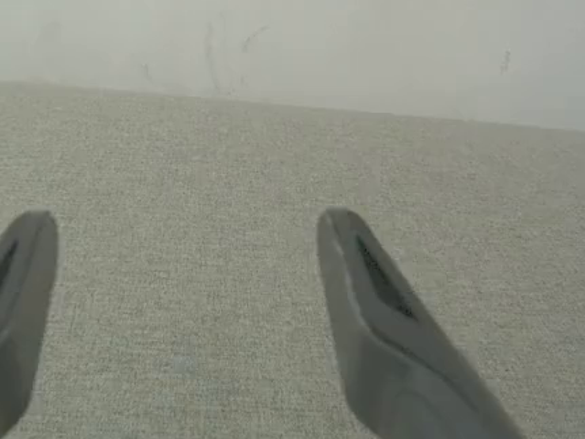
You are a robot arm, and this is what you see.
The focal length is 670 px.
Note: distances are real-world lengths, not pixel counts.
### Distance of point column 144, row 177 relative to point column 135, row 381? No need to be exact.
From point column 135, row 381 to point column 144, row 177 it is 134 mm.

### Tell me: point column 155, row 245 or point column 50, row 16, which is nearer the camera?
Between point column 155, row 245 and point column 50, row 16, the one closer to the camera is point column 155, row 245.

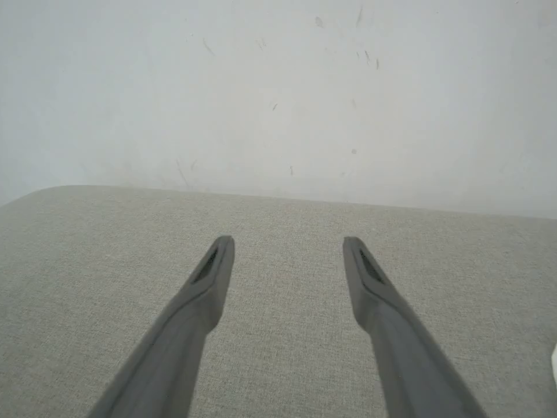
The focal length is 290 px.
### Distance of point column 475, row 185 relative to point column 283, row 280? No need to be exact.
From point column 283, row 280 to point column 475, row 185 it is 447 mm.

### Tell me: point column 360, row 142 or point column 283, row 280, which is nearer the camera?
Between point column 360, row 142 and point column 283, row 280, the one closer to the camera is point column 283, row 280.

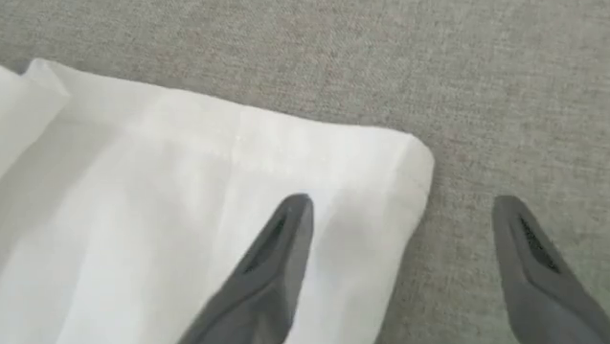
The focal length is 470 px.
### Distance of point column 68, row 311 relative to point column 409, row 32? No need to be exact.
From point column 409, row 32 to point column 68, row 311 it is 127 mm.

### Tell me: point column 136, row 102 or point column 68, row 311, which is nearer the camera?
Between point column 136, row 102 and point column 68, row 311, the one closer to the camera is point column 68, row 311.

